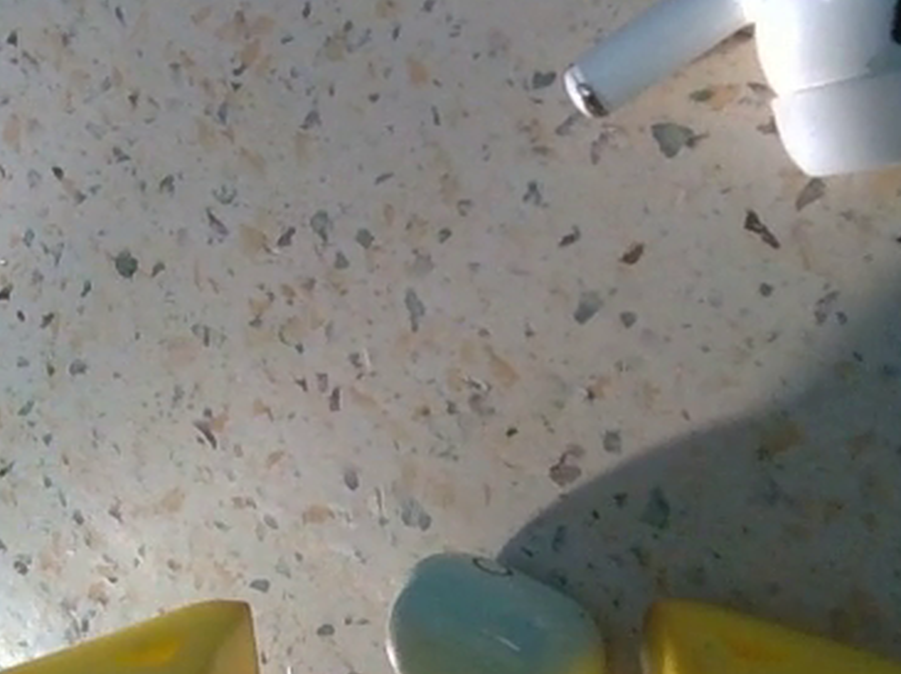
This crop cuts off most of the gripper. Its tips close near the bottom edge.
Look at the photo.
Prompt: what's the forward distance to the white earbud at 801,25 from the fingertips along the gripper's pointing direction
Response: 0.3 in.

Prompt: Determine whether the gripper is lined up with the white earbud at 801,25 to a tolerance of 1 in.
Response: No.

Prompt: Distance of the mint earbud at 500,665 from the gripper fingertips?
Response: 0.2 in.

